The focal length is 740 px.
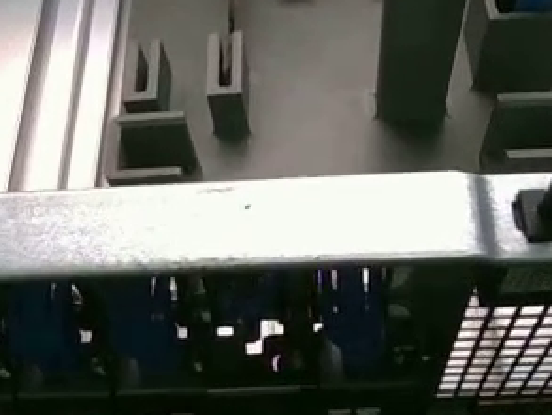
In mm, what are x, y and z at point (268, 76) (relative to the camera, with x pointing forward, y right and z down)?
(362, -3, -61)

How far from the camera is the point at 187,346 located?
150 mm

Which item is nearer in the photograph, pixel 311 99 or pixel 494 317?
pixel 494 317

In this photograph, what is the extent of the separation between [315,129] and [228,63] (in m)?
0.048

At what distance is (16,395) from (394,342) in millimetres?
79

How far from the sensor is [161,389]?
14.9 cm

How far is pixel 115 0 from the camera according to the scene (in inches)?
15.92

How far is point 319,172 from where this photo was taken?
1.080 ft

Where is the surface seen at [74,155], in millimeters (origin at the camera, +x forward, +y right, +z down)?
(350, -93, -23)

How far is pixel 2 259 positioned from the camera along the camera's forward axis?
4.63 inches

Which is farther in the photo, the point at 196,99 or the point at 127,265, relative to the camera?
the point at 196,99

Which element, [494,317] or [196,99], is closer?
[494,317]

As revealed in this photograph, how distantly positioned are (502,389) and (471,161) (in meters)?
0.142

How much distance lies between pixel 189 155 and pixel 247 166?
3.1 cm

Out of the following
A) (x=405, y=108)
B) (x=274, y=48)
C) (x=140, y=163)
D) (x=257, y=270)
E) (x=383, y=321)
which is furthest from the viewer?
(x=274, y=48)

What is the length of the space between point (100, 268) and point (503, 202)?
0.064 meters

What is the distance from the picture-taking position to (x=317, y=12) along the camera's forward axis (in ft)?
1.249

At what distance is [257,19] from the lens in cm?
38.2

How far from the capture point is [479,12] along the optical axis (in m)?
0.333

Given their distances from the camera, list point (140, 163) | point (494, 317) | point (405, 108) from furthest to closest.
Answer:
point (405, 108) → point (140, 163) → point (494, 317)

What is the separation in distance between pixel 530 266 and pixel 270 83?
252mm

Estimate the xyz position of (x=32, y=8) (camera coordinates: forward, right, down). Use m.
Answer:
(0.406, -0.127, -0.103)

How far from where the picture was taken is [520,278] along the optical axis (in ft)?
0.405
